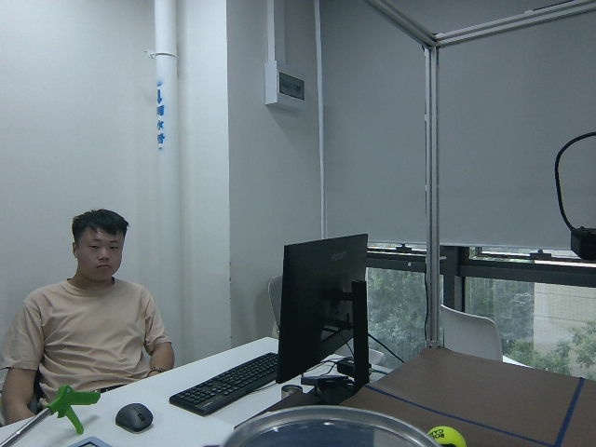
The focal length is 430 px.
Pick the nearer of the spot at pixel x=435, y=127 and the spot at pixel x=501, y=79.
The spot at pixel x=435, y=127.

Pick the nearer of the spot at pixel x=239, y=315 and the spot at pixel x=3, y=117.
The spot at pixel x=3, y=117.

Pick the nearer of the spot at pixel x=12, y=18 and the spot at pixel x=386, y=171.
The spot at pixel x=12, y=18.

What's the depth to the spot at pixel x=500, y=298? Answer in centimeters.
About 253 cm.

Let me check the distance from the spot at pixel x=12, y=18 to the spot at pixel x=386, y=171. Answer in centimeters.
About 206 cm.

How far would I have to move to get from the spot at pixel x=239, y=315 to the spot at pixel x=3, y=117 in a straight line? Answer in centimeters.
About 144 cm.

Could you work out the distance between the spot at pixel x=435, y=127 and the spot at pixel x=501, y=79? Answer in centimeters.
About 132 cm.

